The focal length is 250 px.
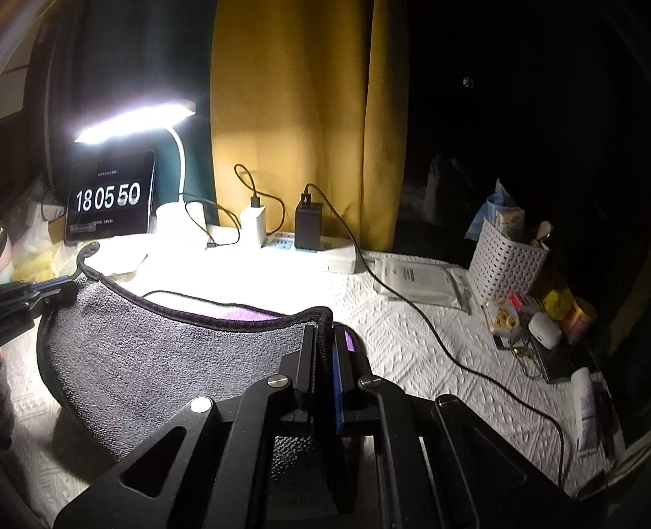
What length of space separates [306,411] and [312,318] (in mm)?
76

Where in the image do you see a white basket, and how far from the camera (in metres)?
(505, 261), 0.287 metres

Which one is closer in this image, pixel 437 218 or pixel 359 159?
pixel 359 159

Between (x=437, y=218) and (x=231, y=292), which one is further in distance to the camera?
(x=437, y=218)

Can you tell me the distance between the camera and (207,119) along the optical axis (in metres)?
0.348

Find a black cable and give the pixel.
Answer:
(444, 348)

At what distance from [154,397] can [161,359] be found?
25mm

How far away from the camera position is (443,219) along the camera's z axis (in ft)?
1.292

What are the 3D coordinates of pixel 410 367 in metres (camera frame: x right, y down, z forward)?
(0.093, 0.107, 0.240)

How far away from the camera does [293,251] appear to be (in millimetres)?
378

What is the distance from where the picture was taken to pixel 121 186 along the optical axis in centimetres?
36.4

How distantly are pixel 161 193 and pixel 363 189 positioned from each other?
15.14 inches

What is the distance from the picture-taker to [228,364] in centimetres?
12.5

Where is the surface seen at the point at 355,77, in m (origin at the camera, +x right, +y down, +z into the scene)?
(0.044, -0.251, 0.264)

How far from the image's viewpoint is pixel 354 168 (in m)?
0.351

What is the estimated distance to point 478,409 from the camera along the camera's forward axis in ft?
0.616

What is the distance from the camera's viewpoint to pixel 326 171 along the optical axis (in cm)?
36.8

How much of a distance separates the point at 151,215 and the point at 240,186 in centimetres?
19.2

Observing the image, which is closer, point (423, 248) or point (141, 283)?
point (141, 283)
